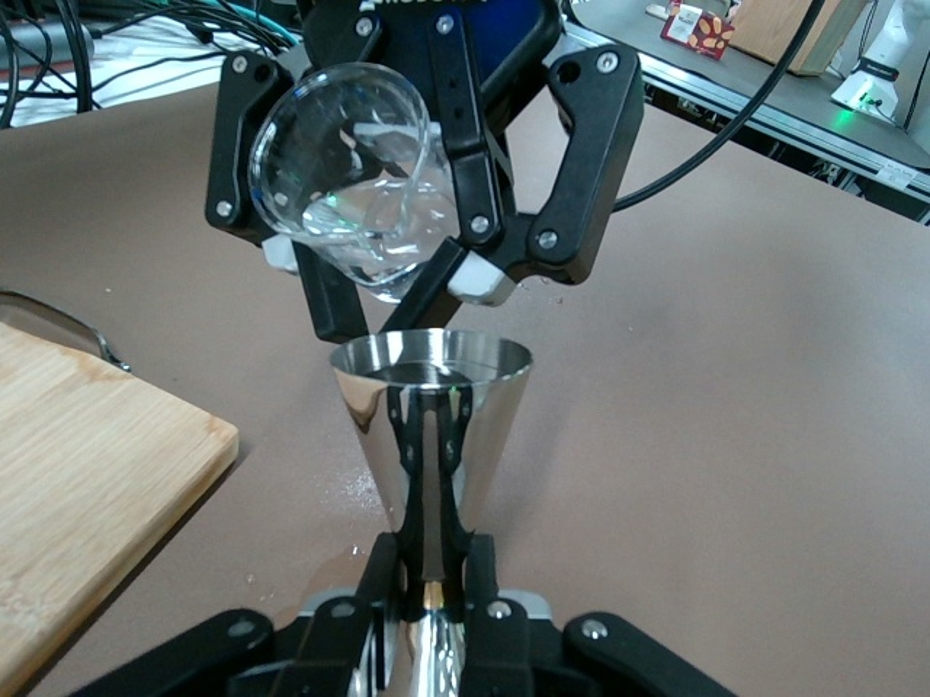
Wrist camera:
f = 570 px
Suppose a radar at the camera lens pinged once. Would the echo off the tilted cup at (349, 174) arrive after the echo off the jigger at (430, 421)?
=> Yes.
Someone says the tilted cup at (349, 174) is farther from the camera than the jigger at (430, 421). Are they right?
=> Yes.
